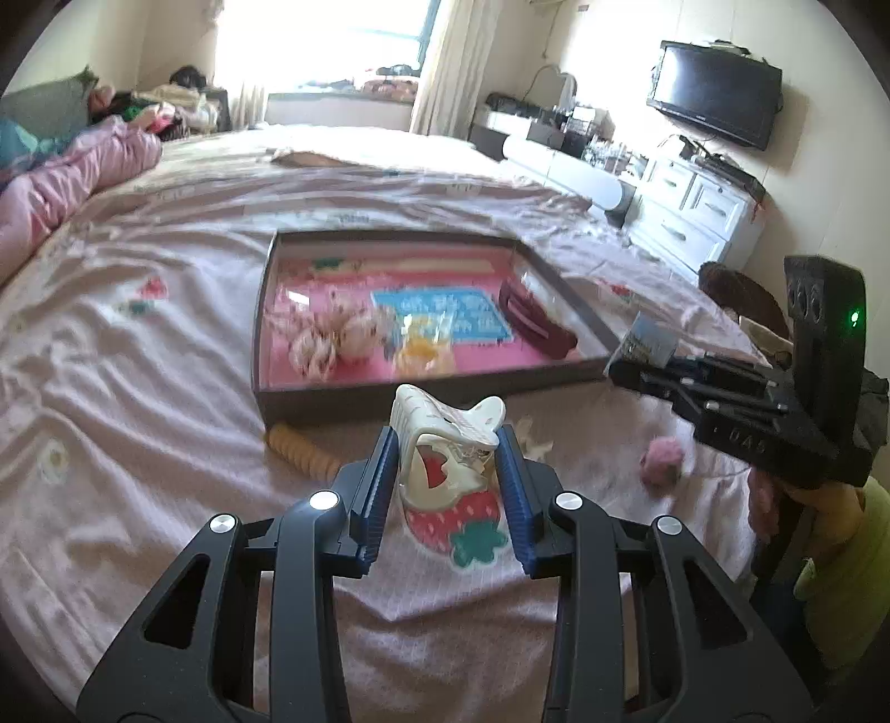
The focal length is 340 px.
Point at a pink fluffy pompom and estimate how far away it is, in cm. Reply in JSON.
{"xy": [662, 459], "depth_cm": 19.8}
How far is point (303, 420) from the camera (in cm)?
19.4
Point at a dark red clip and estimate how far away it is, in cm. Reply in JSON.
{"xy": [537, 317], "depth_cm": 30.5}
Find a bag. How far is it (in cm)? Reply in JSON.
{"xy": [423, 342], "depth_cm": 26.0}
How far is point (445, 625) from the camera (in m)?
0.122
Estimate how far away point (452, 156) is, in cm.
111.1
